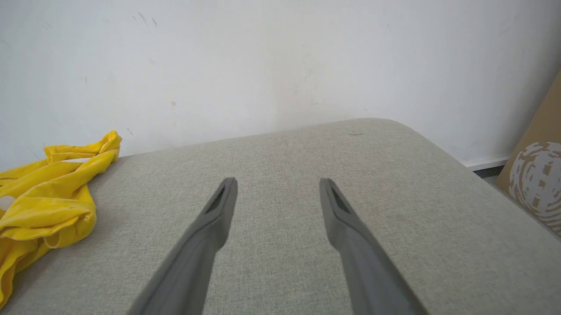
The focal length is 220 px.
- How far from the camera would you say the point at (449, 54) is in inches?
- 17.5 inches
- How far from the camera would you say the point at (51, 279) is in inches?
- 6.9 inches
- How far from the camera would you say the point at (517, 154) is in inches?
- 21.7 inches
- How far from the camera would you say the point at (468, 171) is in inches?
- 9.9 inches
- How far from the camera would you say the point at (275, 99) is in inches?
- 18.4 inches
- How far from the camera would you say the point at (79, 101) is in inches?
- 17.0 inches
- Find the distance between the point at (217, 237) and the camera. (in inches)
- 3.1 inches
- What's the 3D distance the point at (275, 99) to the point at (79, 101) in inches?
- 15.9 inches
